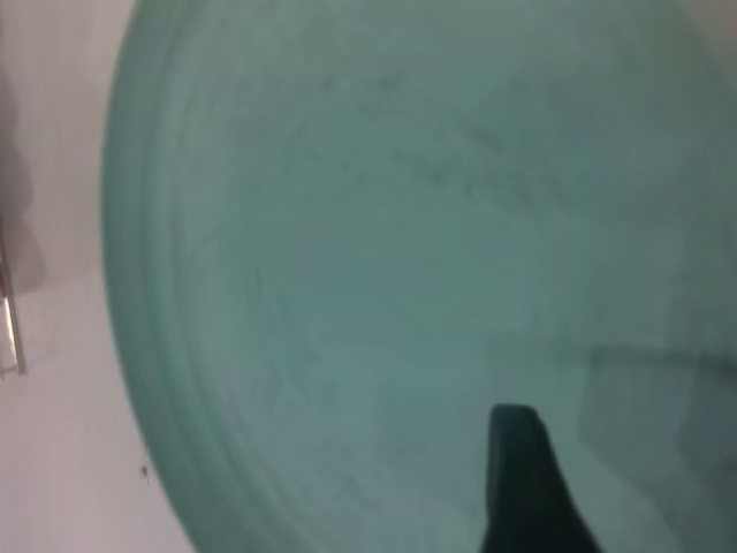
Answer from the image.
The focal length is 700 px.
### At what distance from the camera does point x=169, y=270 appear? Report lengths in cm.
Maybe 24.9 cm.

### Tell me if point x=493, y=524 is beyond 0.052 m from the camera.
Yes.

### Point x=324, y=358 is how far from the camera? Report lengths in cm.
About 19.9 cm.

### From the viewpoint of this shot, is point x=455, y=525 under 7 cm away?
No.

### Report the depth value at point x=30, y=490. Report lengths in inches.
Approximately 15.5 in.

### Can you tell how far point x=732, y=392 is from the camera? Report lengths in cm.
Roughly 12.5 cm.

